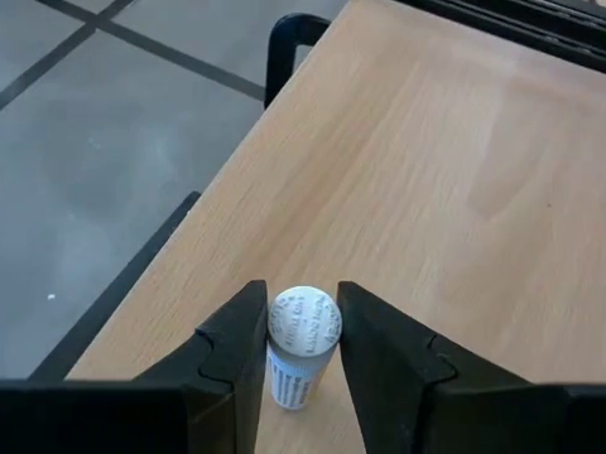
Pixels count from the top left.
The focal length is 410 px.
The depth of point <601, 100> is 252 mm.
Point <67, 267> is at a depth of 1148 mm.
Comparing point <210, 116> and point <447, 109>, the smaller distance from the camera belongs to point <447, 109>.
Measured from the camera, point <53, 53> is 1563 mm away.
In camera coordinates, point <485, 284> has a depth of 187 mm.
